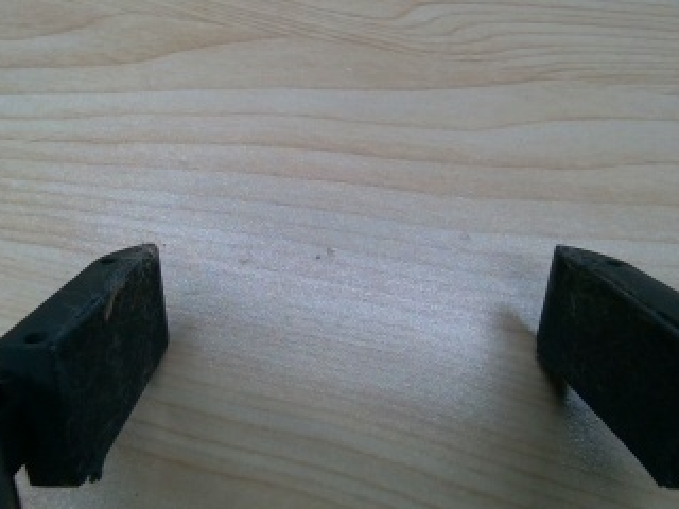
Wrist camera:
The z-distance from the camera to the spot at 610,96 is 0.139 metres.
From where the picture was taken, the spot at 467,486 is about 0.089 metres away.
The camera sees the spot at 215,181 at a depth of 0.118 metres.
